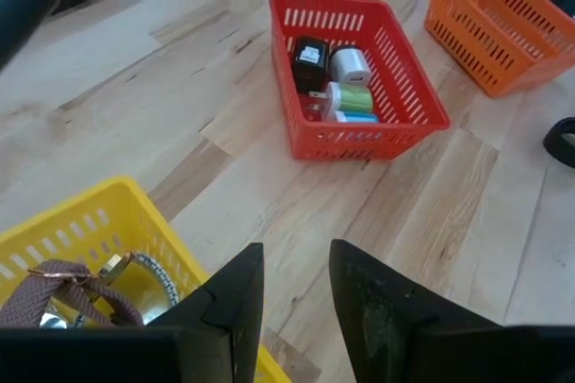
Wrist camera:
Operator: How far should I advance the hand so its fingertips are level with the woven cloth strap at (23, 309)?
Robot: 0.007 m or so.
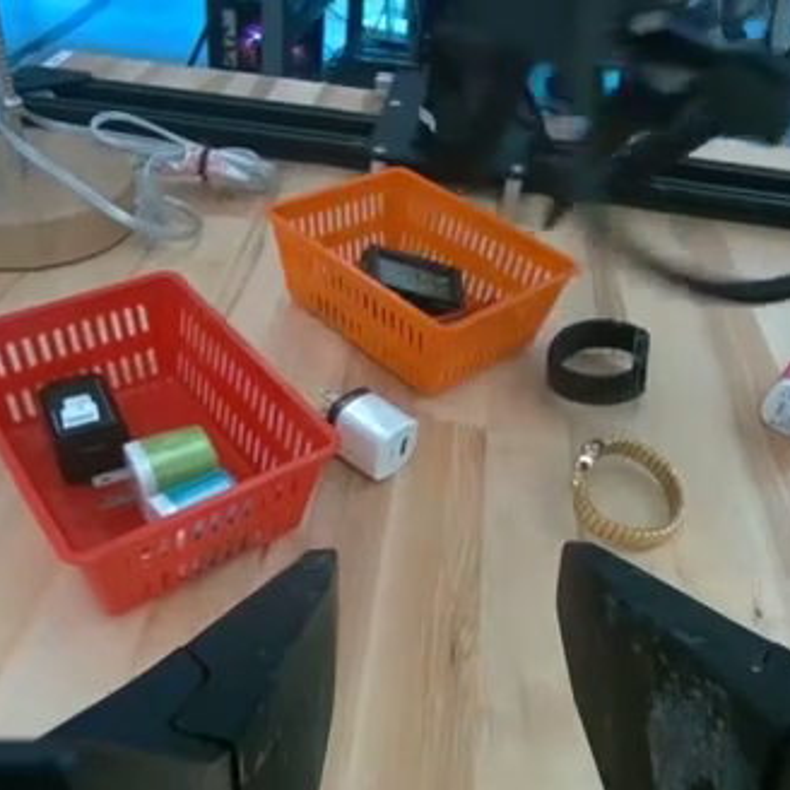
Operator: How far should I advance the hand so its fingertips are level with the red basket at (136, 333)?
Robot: 0.288 m or so.
